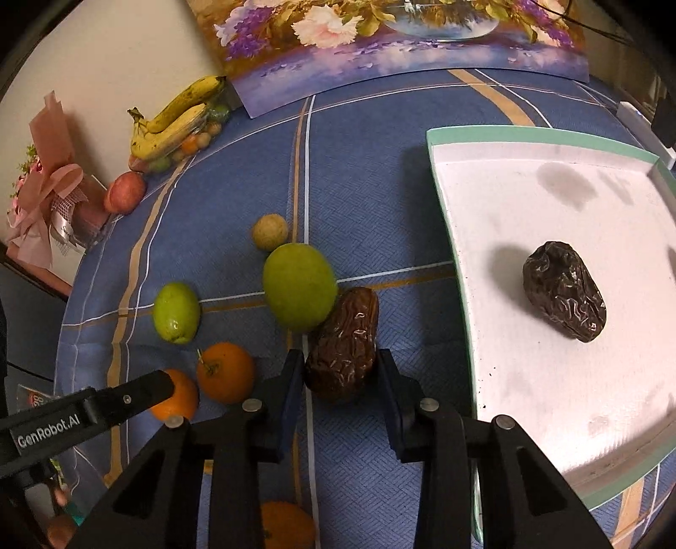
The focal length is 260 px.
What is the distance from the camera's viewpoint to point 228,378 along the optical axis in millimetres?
124

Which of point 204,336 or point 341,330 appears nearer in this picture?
point 341,330

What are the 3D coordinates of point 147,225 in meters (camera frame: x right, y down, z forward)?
(-0.261, -0.089, 0.278)

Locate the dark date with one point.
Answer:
(564, 291)

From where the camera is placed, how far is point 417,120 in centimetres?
19.0

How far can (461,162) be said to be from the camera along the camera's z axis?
0.515 feet

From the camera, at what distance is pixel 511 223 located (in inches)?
5.10

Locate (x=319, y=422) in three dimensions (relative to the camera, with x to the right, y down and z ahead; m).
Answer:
(-0.009, 0.070, 0.124)

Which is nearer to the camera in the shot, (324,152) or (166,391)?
(166,391)

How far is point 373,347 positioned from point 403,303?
0.120 feet

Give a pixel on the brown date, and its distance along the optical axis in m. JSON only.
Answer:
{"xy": [344, 341], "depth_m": 0.110}

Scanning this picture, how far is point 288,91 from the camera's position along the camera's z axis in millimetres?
279

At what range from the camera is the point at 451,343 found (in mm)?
120

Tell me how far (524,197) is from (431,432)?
0.159 metres

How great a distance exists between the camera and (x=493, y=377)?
0.103 meters

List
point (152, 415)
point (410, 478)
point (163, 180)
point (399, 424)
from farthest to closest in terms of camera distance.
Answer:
point (163, 180), point (152, 415), point (410, 478), point (399, 424)

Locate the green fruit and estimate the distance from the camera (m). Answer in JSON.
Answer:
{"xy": [301, 291], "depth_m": 0.122}

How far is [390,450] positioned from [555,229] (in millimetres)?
164

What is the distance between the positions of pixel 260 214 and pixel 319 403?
15.1cm

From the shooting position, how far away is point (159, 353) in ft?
0.586
